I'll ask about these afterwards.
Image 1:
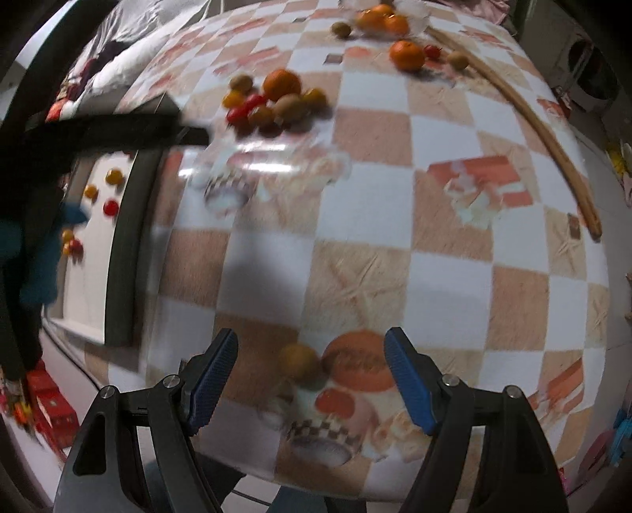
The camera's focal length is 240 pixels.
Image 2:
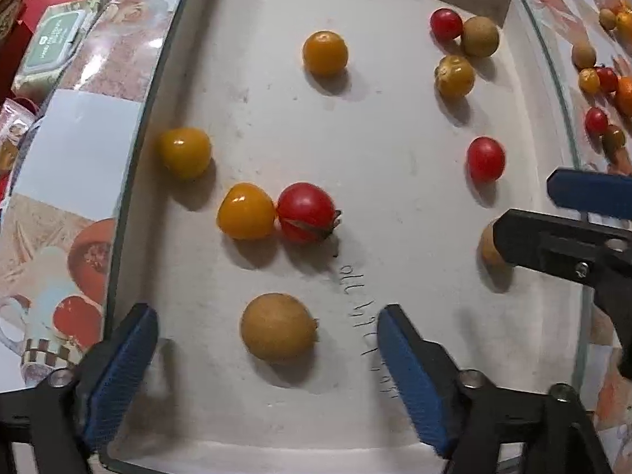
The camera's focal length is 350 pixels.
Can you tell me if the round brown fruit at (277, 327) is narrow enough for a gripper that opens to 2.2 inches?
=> yes
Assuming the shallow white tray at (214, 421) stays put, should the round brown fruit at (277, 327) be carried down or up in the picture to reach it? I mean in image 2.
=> down
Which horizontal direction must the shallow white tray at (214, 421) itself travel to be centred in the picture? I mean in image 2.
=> right
